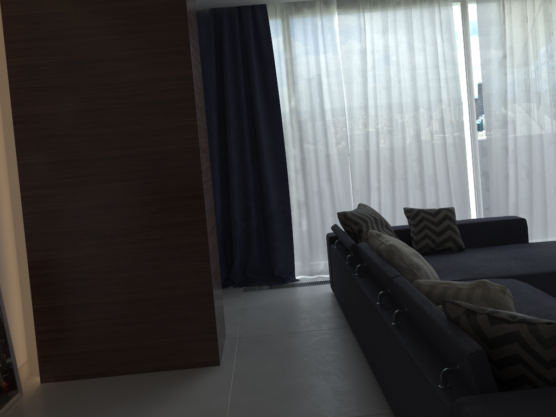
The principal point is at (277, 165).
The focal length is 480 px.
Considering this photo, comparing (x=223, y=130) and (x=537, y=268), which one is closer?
(x=537, y=268)

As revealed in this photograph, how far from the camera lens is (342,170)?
4.51 metres

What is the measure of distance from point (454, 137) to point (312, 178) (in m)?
1.39

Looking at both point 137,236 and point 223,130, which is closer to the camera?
point 137,236

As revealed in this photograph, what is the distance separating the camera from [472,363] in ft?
4.53

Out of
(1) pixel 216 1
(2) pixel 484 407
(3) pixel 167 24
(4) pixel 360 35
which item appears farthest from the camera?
(4) pixel 360 35

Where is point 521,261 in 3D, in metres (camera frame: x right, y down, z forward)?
(1.67, 0.66, 3.28)

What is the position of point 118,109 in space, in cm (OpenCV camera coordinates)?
(-91, -32, 275)

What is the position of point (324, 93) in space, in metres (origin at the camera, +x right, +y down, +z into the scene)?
(0.44, -0.68, 4.51)

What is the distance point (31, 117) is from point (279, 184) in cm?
226

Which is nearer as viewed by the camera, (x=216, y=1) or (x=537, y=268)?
(x=537, y=268)

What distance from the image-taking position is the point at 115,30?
2.73 metres

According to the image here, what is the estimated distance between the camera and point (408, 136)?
4.56m

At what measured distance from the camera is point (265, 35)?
14.4ft

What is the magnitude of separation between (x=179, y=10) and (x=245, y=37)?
1.68 metres

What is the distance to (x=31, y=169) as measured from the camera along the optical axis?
274 centimetres

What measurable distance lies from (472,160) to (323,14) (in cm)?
200

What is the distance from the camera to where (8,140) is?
9.36ft

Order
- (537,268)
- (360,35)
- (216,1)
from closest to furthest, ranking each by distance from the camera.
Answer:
(537,268), (216,1), (360,35)

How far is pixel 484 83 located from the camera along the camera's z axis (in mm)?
4478

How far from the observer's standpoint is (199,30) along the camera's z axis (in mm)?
4330

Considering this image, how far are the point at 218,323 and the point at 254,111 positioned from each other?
82.0 inches

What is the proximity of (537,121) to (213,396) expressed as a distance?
12.5 feet
